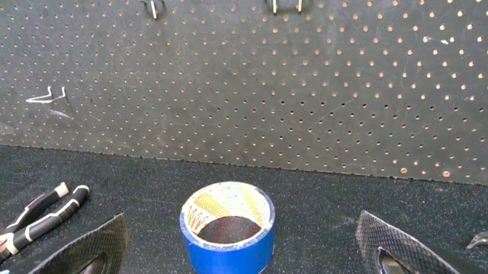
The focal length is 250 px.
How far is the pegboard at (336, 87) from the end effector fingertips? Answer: ~265mm
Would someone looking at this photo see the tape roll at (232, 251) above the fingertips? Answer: no
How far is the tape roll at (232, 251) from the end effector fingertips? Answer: ~131mm
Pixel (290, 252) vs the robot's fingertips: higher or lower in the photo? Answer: lower
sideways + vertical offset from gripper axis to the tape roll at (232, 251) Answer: 10mm left, then 112mm down
